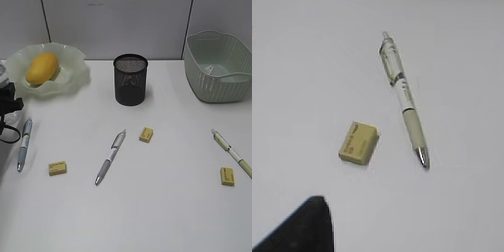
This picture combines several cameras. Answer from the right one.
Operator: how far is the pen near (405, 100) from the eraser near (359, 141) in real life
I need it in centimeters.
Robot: 5.5 centimeters
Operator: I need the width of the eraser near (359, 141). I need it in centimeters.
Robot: 2.5 centimeters
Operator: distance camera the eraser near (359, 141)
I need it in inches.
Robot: 14.6 inches
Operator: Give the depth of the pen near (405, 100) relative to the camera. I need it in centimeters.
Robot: 39.5 centimeters
